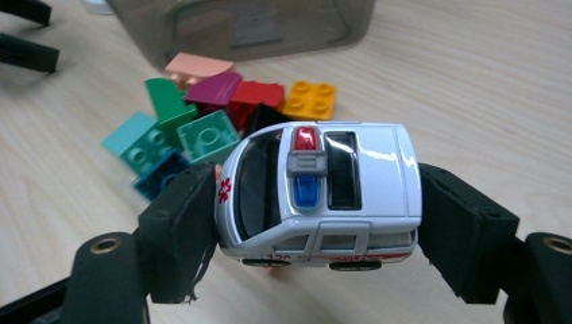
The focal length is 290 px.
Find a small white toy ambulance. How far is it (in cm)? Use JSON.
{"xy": [319, 197], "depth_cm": 7.5}
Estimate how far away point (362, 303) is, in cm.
14.5
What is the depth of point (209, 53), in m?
0.242
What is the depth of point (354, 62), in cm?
24.6
